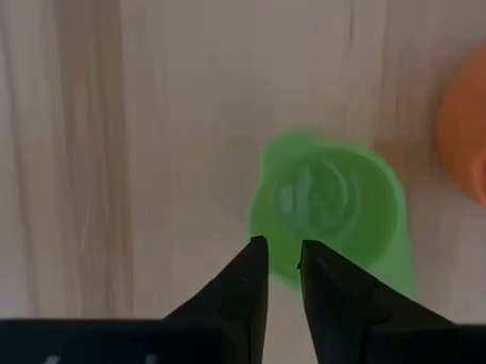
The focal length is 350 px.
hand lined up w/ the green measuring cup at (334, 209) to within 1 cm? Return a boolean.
false
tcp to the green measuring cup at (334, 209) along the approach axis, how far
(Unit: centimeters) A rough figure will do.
5
